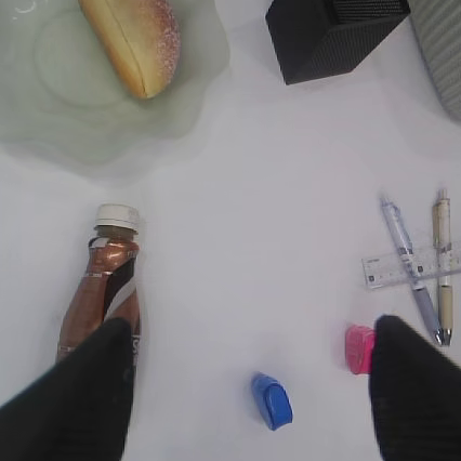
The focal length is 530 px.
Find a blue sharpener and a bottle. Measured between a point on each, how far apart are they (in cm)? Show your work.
Blue sharpener: at (272, 400), depth ≈ 41.1 cm
Bottle: at (106, 292), depth ≈ 38.2 cm
Difference in the image plane ≈ 14.8 cm
Depth difference = 41.1 - 38.2 = 2.9 cm
Distance = √(difference in the image plane² + depth difference²) = √(14.8² + 2.9²) = 15.1 cm
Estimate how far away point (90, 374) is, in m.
0.09
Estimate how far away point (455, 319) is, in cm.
49.9
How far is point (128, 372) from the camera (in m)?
0.11
